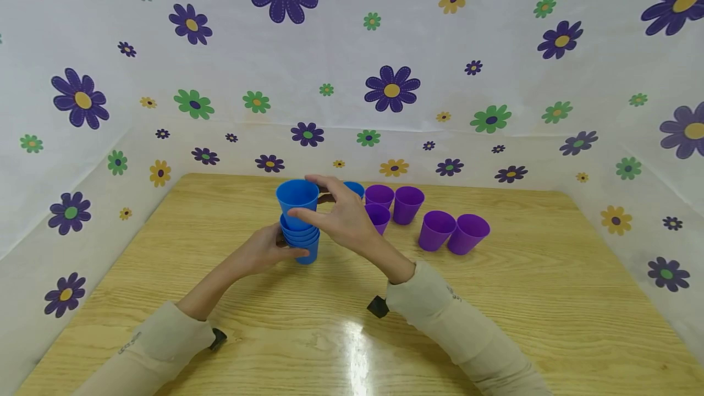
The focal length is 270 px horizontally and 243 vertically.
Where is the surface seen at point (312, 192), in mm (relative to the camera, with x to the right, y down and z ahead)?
(-60, -10, 431)

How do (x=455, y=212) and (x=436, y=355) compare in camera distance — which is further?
(x=455, y=212)

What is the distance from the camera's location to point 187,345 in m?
0.343

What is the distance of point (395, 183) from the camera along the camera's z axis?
0.699 m

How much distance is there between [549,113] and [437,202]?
0.293 m

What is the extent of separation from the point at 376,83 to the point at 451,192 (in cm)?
35.3

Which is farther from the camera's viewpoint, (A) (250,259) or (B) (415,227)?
(B) (415,227)

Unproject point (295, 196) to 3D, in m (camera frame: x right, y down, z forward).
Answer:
(-0.084, -0.002, 0.411)

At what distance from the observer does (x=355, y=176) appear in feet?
2.259

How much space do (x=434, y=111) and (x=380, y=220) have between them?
0.847ft

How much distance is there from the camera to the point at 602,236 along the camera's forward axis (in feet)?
1.935

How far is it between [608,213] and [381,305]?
544 mm

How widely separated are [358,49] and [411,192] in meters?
0.306

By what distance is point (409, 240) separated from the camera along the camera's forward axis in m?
0.573

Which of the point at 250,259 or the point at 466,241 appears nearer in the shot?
the point at 250,259

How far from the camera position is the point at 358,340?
1.391 ft

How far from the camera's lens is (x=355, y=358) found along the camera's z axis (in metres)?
0.406

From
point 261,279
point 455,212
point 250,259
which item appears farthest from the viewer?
point 455,212

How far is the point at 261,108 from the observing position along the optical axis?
1.772 feet

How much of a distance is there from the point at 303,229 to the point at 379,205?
6.61 inches

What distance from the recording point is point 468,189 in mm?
691

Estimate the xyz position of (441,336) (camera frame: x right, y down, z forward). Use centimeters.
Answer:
(11.6, 19.7, 34.6)

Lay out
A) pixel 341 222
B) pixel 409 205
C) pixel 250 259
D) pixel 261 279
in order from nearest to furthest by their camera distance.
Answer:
pixel 341 222 → pixel 250 259 → pixel 261 279 → pixel 409 205
